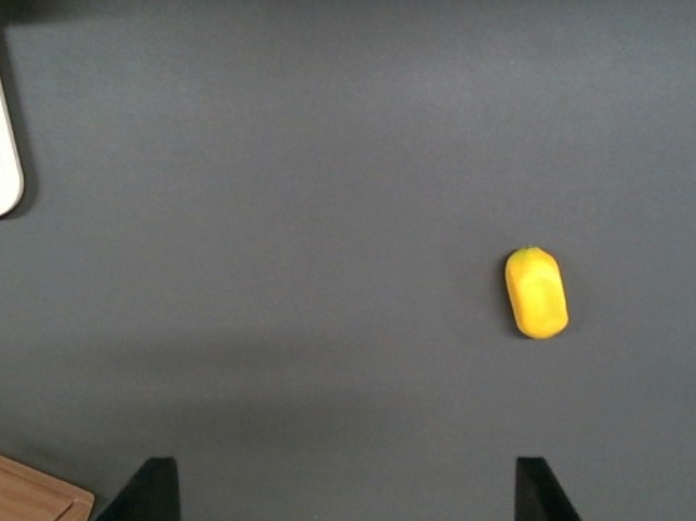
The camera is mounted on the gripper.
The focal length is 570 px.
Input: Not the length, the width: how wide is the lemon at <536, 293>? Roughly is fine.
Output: 5 cm
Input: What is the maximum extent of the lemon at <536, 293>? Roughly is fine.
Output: 8 cm
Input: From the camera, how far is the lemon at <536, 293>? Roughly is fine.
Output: 49 cm
